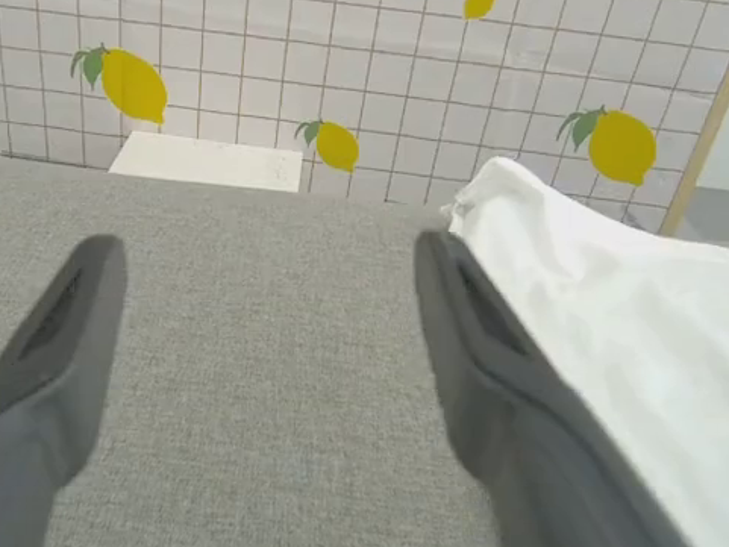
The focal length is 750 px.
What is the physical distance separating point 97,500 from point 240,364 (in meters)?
0.078

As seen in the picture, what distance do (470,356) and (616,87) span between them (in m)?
0.872

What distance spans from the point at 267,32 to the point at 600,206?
18.63 inches

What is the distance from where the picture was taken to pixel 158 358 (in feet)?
0.921

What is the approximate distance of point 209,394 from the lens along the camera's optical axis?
0.890 feet

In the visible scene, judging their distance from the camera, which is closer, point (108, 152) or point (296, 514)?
point (296, 514)

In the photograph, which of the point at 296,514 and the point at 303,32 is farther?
the point at 303,32

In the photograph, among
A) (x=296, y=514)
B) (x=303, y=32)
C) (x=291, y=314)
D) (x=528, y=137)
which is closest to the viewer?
(x=296, y=514)

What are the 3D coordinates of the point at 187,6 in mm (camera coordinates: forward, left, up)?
(816, 204, 310)

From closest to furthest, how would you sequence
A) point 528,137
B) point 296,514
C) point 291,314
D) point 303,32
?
point 296,514 < point 291,314 < point 303,32 < point 528,137

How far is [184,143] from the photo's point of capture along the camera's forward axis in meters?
0.910

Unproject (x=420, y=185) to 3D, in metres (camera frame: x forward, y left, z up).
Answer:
(0.967, -0.068, 0.115)

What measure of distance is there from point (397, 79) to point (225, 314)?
2.068ft

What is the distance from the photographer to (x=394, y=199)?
0.976 metres

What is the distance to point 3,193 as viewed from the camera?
0.369 m

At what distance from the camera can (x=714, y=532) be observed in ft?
0.848

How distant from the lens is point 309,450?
25.9 centimetres

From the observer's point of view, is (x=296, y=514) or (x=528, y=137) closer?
(x=296, y=514)

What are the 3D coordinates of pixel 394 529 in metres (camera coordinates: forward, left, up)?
(0.240, -0.008, -0.078)

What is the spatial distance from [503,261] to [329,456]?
5.59 inches

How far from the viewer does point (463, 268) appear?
4.34 inches

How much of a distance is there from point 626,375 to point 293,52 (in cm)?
64.6

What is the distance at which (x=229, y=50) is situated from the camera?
0.850 m
